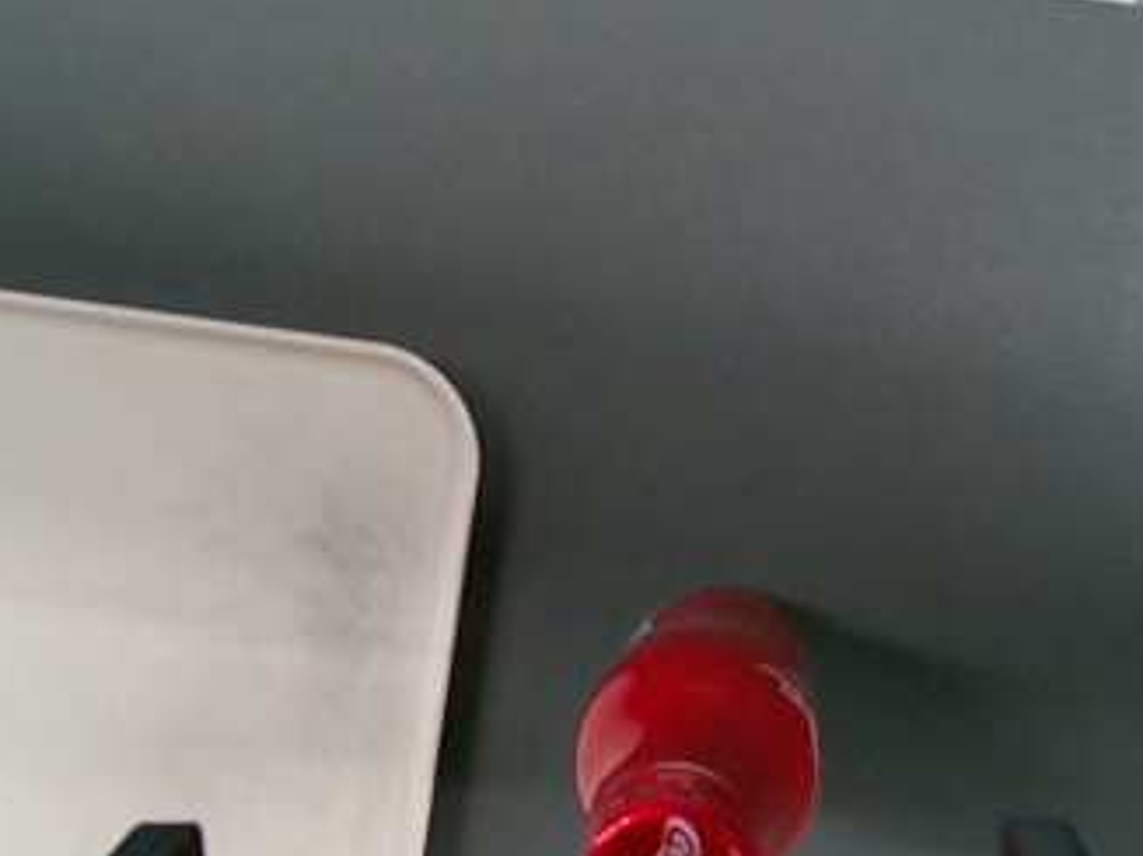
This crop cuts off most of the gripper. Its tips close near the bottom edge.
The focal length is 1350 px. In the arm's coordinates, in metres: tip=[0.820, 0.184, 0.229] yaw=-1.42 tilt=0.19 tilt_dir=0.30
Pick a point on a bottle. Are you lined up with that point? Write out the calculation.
Bottle: at (693, 773)
Going straight down, the gripper lands at: (643, 694)
Offset right in the picture ≈ 0.011 m
Offset up in the picture ≈ -0.007 m
Picture right, in the arm's axes = (cos(yaw), sin(yaw)) = (cos(-1.42), sin(-1.42)) = (0.150, -0.989)
Picture up, in the arm's axes = (-sin(yaw), cos(yaw)) = (0.989, 0.150)
Move = offset right · picture right + offset up · picture up = 0.011 · (0.150, -0.989) + (-0.007) · (0.989, 0.150) = (-0.005, -0.012) m
Target = tip + move = (0.820, 0.184) + (-0.005, -0.012) = (0.815, 0.172) m
Distance to move = √((-0.005)² + (-0.012)²) = 0.013 m
Lined up (within 0.02 m)? 0.013 < 0.02, so yes
